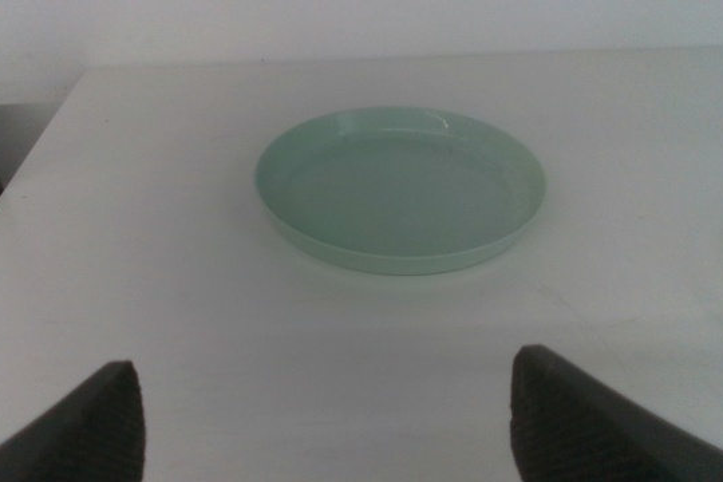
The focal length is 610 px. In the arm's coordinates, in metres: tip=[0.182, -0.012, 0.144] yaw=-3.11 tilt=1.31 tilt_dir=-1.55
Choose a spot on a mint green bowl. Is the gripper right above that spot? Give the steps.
Mint green bowl: at (400, 188)
Spot straight below the gripper: below the picture
Gap right in the picture ≈ 0.060 m
Gap up in the picture ≈ 0.277 m
Picture right, in the arm's axes = (cos(yaw), sin(yaw)) = (cos(-3.11), sin(-3.11)) = (-1.000, -0.032)
Picture up, in the arm's axes = (-sin(yaw), cos(yaw)) = (0.032, -1.000)
Move = gap right * picture right + gap up * picture up = 0.060 * (-1.000, -0.032) + 0.277 * (0.032, -1.000) = (-0.051, -0.279) m
New position = tip + move = (0.182, -0.012) + (-0.051, -0.279) = (0.131, -0.291) m
Length of the move = sqrt((-0.051)^2 + (-0.279)^2) = 0.284 m
Lined up (within 0.02 m)? 0.284 >= 0.02, so no
